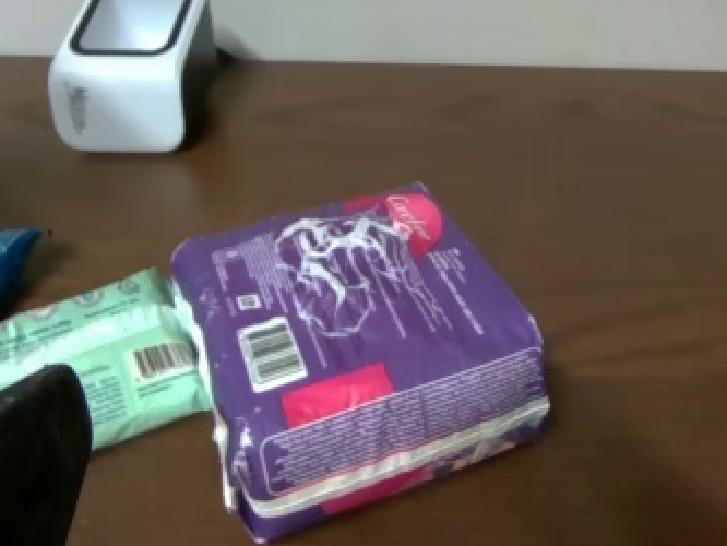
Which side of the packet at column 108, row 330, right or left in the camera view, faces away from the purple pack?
left

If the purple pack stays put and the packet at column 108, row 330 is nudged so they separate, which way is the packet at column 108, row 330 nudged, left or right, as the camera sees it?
left

